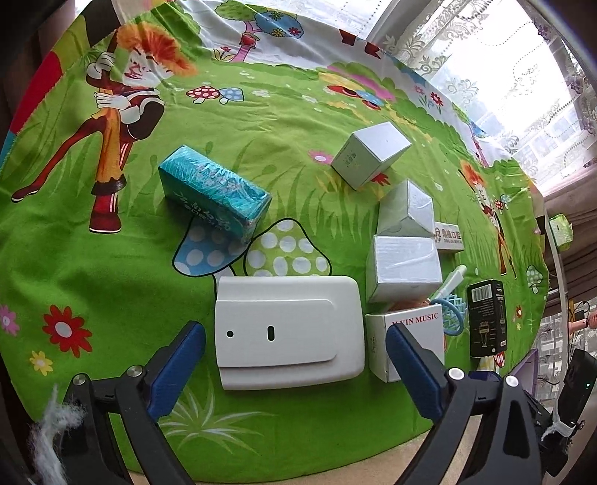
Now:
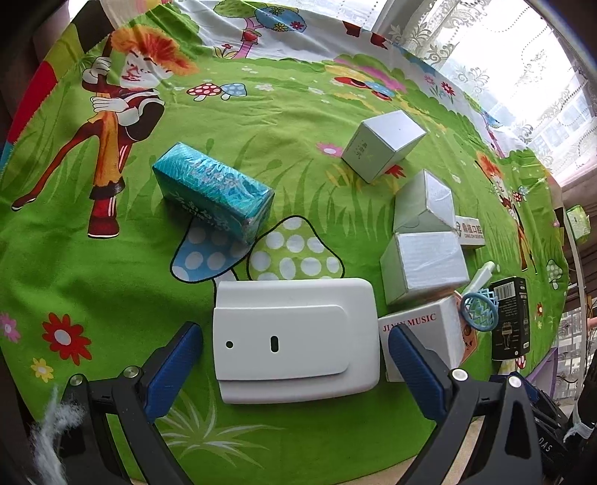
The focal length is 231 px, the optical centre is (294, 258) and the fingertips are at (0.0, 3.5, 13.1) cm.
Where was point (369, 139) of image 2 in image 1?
[358, 149]
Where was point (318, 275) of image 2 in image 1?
[308, 273]
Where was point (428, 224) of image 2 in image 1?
[409, 229]
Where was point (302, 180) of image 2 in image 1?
[294, 185]
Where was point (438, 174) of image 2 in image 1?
[422, 182]
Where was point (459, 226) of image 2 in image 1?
[439, 231]
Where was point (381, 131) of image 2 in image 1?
[370, 142]
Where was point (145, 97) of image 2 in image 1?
[146, 96]
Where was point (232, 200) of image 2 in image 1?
[234, 203]
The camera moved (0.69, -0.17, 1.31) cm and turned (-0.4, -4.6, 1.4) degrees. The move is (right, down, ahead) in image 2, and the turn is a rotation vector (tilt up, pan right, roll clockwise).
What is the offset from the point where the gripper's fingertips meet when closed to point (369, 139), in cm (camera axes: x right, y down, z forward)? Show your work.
In image 1: (358, 149)
Lens distortion: too large to triangulate
Depth ~ 14.9 cm
Right of the camera ~ 5.6 cm
Down from the camera ~ -8.9 cm
Offset = (right, down, depth) - fingertips = (5.6, -8.9, 14.9) - (0.0, 3.5, 13.1) = (5.6, -12.4, 1.8) cm
Between the fingers? no
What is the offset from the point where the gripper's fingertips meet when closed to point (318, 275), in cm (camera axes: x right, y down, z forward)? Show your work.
In image 1: (308, 273)
Lens distortion: small
Without the rotation = (308, 273) rotated by (0.4, 4.6, -1.4) degrees = (327, 271)
Shift in x = 327 - 318 = 9 px, too small to triangulate
Depth ~ 13.7 cm
Right of the camera = (x - centre x) * depth / focal length = (318 - 294) * 13.7 / 231 = 1.4 cm
Down from the camera = (y - centre y) * depth / focal length = (275 - 258) * 13.7 / 231 = 1.0 cm
Offset = (right, down, depth) - fingertips = (1.4, 1.0, 13.7) - (0.0, 3.5, 13.1) = (1.4, -2.5, 0.6) cm
Between the fingers? no
